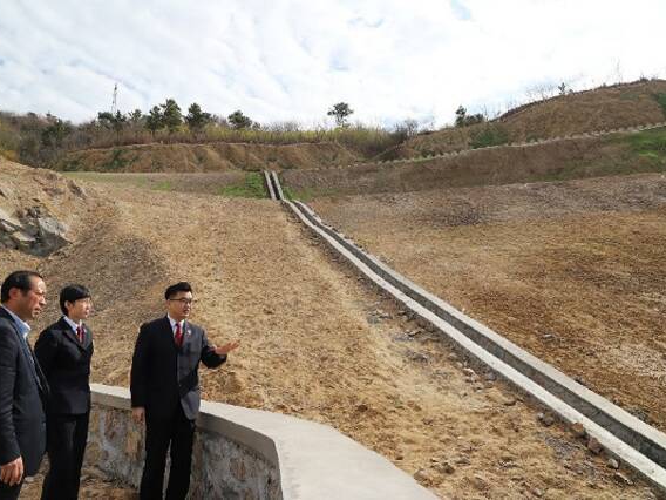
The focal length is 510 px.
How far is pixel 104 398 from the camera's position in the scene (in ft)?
16.4

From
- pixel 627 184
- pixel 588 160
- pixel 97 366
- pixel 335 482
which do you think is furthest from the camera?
pixel 588 160

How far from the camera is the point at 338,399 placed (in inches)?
215

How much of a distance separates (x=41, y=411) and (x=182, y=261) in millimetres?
8191

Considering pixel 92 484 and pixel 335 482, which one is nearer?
pixel 335 482

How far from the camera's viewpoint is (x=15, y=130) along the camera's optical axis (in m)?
62.6

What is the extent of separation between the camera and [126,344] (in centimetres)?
756

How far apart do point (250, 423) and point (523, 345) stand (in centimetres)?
448

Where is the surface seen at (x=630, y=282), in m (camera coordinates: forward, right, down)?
(9.19, 5.31, 0.58)

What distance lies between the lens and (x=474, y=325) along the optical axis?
24.2ft

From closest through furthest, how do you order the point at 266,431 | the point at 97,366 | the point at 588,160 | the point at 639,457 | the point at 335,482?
the point at 335,482 < the point at 266,431 < the point at 639,457 < the point at 97,366 < the point at 588,160

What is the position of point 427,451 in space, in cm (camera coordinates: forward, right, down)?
(440, 82, 174)

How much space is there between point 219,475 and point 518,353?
4119 mm

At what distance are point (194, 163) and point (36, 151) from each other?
628 inches

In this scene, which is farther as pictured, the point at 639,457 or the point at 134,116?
the point at 134,116

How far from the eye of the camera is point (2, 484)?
282cm

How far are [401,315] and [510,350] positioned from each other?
82.2 inches

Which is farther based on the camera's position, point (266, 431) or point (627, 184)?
point (627, 184)

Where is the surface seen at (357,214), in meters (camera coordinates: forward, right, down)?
(17.89, 0.84, -1.26)

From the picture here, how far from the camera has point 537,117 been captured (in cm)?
3617

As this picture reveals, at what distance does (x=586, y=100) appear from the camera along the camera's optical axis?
36004 millimetres

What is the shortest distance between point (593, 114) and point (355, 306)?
3181 cm

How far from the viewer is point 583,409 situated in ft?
17.3
